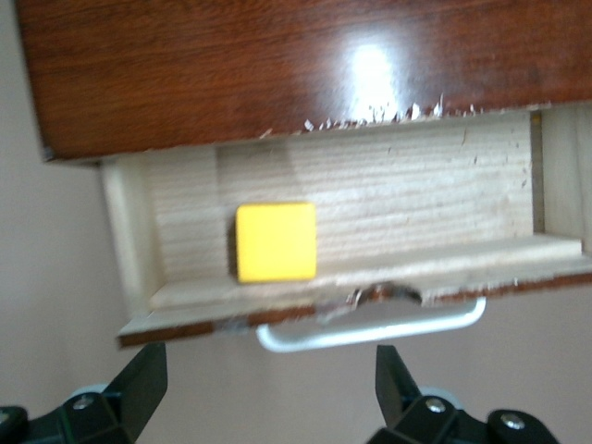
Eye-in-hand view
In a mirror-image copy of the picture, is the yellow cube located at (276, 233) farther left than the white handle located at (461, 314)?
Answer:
no
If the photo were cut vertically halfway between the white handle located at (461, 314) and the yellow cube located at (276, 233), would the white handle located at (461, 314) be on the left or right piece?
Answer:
right
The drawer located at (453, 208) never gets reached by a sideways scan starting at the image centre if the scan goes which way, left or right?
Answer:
left
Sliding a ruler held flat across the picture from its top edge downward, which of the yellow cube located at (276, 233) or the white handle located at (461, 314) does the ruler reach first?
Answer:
the yellow cube
